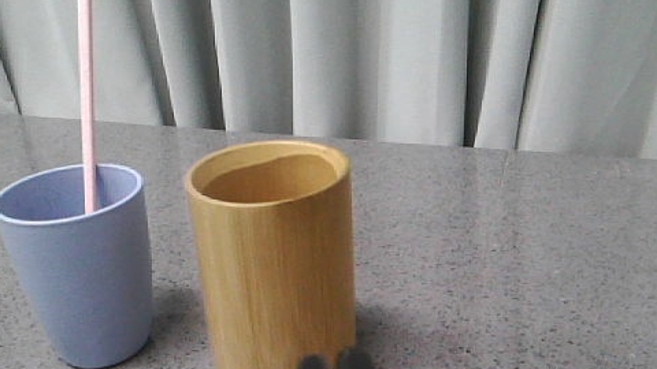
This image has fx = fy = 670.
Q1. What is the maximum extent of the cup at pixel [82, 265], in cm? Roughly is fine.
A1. 12

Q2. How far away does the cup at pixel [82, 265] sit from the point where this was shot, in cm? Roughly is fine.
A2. 35

